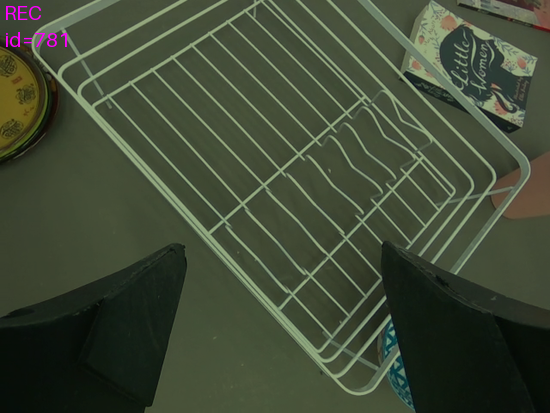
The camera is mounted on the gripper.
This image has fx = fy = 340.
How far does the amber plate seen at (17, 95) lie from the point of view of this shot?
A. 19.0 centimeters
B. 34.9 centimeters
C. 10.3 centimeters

B

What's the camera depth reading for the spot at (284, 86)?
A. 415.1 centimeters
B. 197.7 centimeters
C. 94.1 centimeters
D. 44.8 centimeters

D

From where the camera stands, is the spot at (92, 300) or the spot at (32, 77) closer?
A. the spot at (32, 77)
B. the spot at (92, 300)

B

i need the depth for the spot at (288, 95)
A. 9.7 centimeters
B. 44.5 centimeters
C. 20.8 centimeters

B

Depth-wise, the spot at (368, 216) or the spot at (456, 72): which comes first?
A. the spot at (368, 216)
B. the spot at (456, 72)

A

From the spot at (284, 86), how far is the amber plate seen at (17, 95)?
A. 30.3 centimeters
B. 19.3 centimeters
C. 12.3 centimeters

A

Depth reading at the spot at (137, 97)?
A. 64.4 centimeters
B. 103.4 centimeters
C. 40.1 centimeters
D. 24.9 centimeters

C

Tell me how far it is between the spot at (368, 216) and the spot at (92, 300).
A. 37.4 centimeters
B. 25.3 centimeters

A

